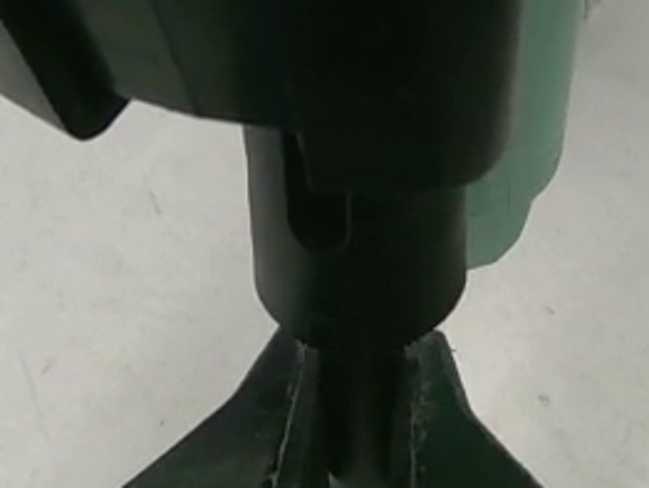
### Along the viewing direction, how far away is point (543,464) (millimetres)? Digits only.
319

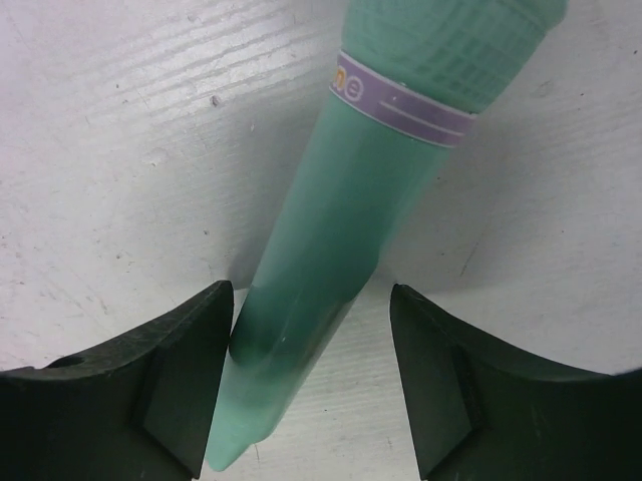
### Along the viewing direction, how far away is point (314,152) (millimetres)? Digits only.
101

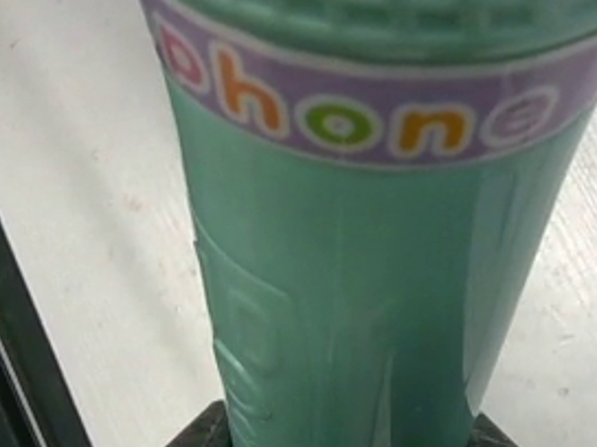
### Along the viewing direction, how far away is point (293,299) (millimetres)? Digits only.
75

